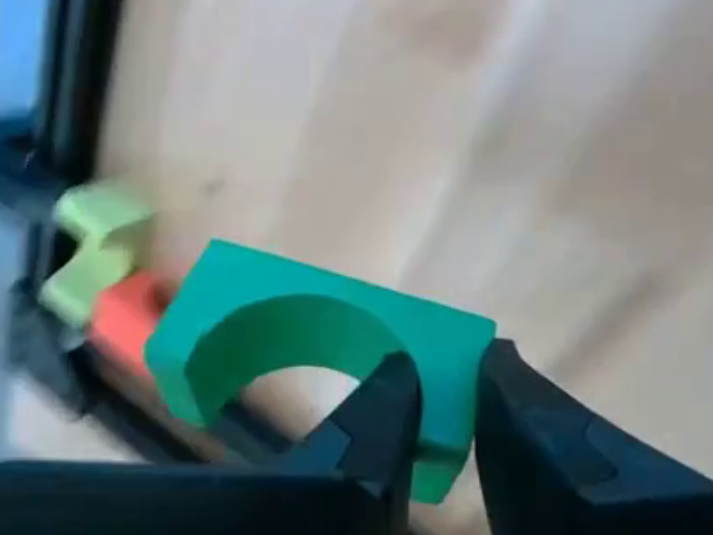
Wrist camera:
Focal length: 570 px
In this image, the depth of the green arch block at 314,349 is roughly 0.121 meters.
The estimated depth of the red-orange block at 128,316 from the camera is 0.272 meters.
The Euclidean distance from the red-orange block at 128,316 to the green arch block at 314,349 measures 0.180 meters.
